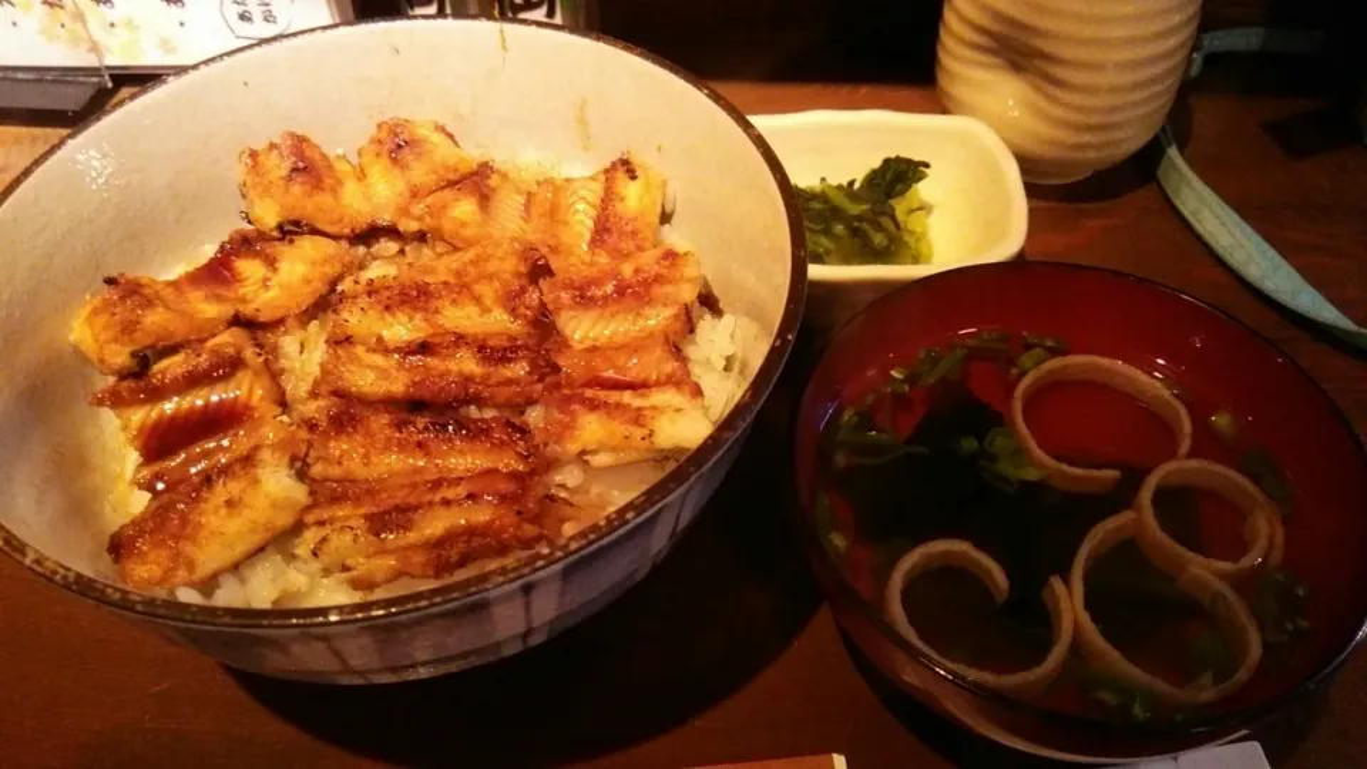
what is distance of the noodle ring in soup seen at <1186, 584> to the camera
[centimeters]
27.1cm
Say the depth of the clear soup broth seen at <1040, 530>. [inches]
11.0in
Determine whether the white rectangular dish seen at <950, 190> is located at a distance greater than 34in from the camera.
No
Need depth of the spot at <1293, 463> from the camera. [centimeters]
28.7cm
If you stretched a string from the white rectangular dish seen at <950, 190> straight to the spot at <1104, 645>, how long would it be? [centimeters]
14.1cm
